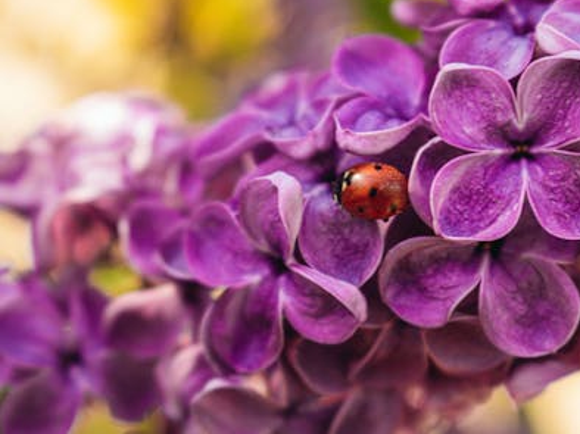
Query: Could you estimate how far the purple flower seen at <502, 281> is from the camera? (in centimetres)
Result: It's 17.4 cm away.
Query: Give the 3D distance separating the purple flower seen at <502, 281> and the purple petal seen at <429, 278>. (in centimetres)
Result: Estimated: 0.7 cm.
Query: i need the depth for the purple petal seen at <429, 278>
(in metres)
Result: 0.173 m.
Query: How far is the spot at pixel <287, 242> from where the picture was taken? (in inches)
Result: That's 6.9 in.
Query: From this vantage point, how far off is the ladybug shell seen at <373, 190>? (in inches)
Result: 6.7 in or so.
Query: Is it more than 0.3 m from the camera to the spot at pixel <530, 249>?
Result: No
